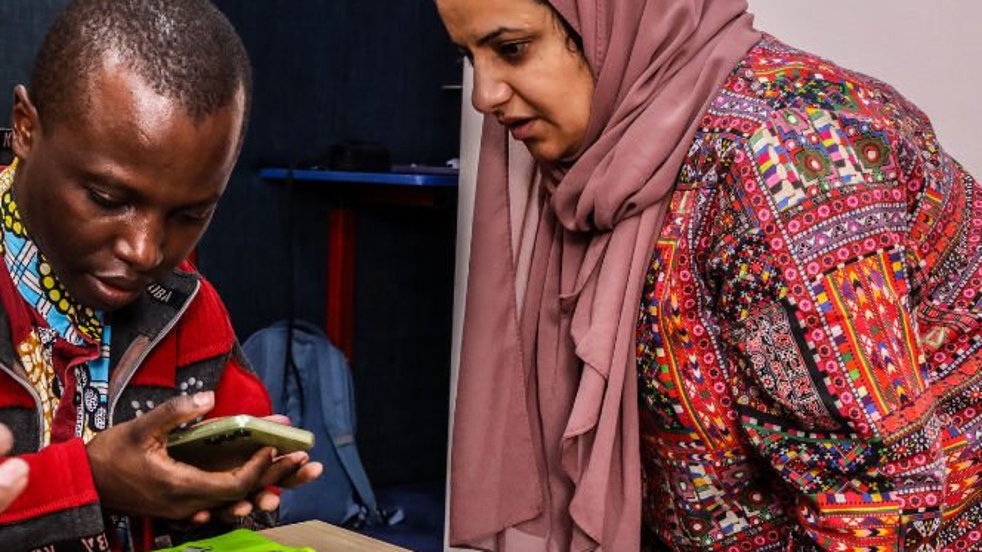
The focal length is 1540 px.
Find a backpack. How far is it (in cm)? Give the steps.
Position in the image: (323, 418)
Edges: (283, 323), (349, 526)
Span in pixels = √((349 - 283)² + (526 - 323)²) = 213 px
Actual span ≈ 39.9 cm
Distance = focal length × actual span / span in pixels = 1540 × 39.9 / 213 = 288.5 cm
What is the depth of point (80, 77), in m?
1.11
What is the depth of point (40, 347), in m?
1.16
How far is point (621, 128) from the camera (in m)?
1.36
